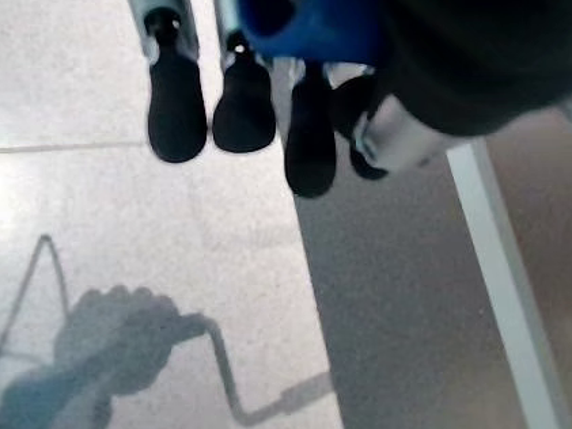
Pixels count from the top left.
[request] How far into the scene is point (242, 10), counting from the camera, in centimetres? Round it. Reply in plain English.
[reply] Measured from the camera, point (242, 10) is 9cm away.
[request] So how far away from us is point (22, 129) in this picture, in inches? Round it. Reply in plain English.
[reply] In this image, the depth of point (22, 129) is roughly 16in.
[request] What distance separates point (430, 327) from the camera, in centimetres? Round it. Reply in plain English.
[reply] Measured from the camera, point (430, 327) is 57cm away.
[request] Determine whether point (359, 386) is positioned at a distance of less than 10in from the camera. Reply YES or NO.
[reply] NO
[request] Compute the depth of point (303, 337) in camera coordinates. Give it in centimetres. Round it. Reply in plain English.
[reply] From where the picture was taken, point (303, 337) is about 48cm away.
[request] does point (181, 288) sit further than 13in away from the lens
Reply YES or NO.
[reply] YES
